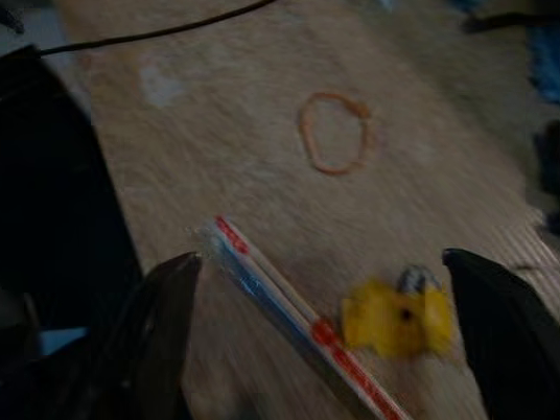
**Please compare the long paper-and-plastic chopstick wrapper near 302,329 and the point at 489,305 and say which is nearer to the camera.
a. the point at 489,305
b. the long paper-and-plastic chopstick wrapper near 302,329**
a

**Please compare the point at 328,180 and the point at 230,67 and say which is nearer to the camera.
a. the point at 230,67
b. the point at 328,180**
b

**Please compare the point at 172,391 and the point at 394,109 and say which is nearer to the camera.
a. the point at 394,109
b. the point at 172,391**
b

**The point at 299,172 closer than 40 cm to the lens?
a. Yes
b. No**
a

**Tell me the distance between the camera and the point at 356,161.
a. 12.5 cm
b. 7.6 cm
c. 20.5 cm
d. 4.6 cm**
c

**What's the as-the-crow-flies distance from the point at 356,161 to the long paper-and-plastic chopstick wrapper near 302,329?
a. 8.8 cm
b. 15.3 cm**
a

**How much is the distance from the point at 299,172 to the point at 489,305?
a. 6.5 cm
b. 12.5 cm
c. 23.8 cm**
b

